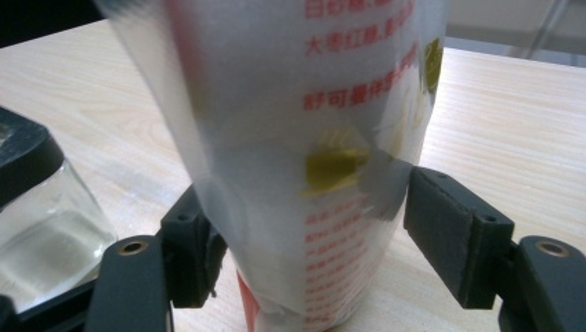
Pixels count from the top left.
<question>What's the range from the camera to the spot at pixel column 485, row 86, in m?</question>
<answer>0.340m</answer>
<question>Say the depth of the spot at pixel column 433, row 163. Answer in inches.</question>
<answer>9.6in</answer>
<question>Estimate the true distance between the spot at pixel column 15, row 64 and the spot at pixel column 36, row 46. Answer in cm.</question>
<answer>6.7cm</answer>
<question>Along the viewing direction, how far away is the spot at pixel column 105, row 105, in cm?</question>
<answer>31.7cm</answer>
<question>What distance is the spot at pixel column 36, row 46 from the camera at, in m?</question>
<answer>0.443m</answer>
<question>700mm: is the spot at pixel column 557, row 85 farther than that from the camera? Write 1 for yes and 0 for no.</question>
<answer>0</answer>
